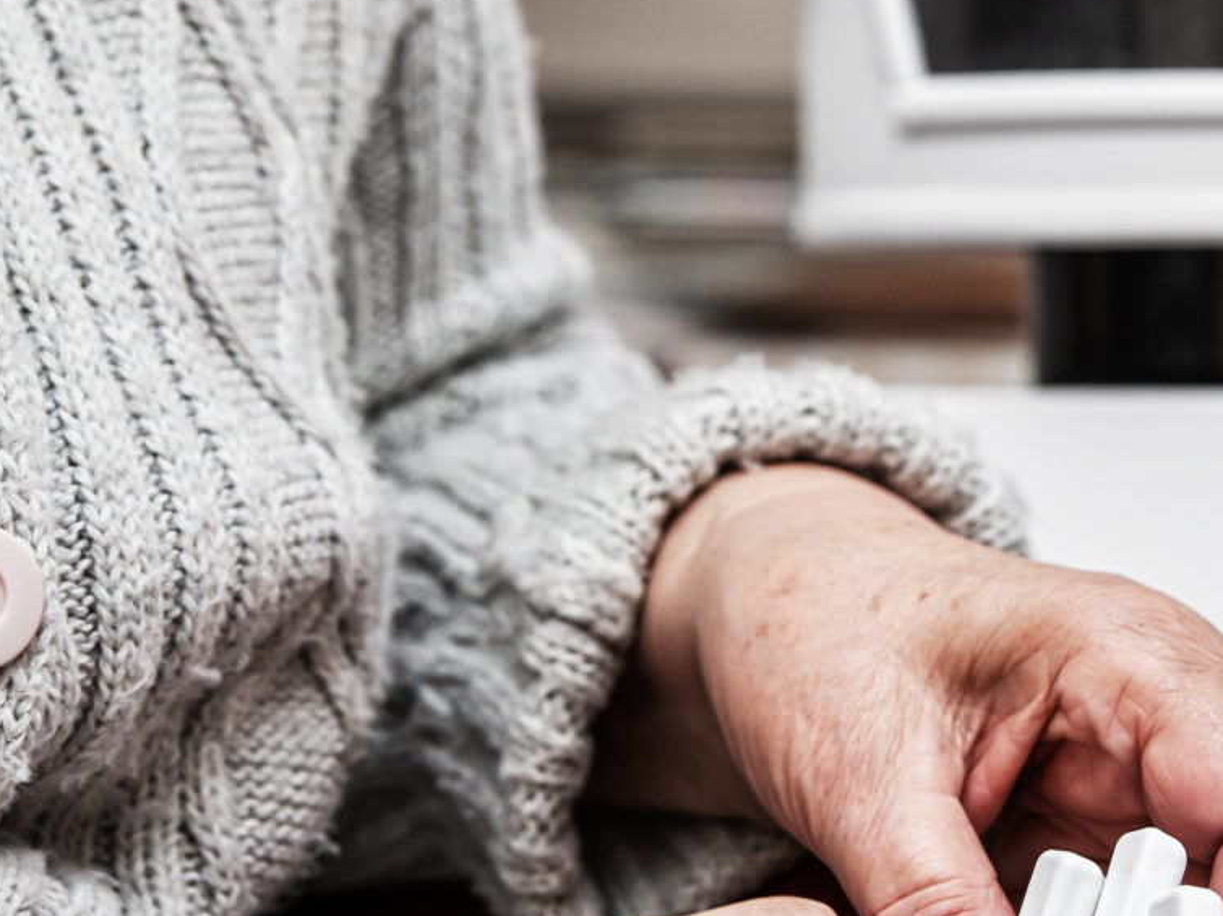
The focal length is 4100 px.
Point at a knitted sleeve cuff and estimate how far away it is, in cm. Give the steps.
Position in the image: (587, 597)
Edges: (467, 863), (759, 365)
Size in pixels = √((759 - 467)² + (863 - 365)²) = 577 px
True size ≈ 10.7 cm
Depth = focal length × true size / size in pixels = 4100 × 10.7 / 577 = 76.0 cm
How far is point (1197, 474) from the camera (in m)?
0.87
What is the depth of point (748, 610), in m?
0.71
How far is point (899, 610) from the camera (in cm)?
70.1
